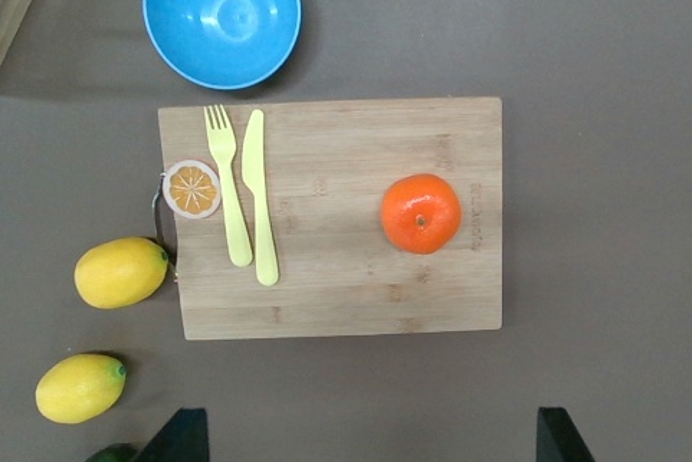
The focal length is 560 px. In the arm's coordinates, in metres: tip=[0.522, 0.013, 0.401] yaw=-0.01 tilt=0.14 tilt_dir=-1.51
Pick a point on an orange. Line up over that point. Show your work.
Orange: pixel (422, 209)
Spot straight below the gripper: (393, 189)
Error right in the image ≈ 0.025 m
Error up in the image ≈ -0.015 m
Image right, in the arm's axes = (cos(yaw), sin(yaw)) = (cos(-0.01), sin(-0.01)) = (1.000, -0.010)
Image up, in the arm's axes = (-sin(yaw), cos(yaw)) = (0.010, 1.000)
Move = error right × image right + error up × image up = 0.025 × (1.000, -0.010) + (-0.015) × (0.010, 1.000) = (0.025, -0.015) m
New position = tip + move = (0.522, 0.013) + (0.025, -0.015) = (0.547, -0.002) m
Distance to move = √(0.025² + (-0.015)²) = 0.029 m
Lined up already (within 0.02 m)? 0.029 ≥ 0.02, so no
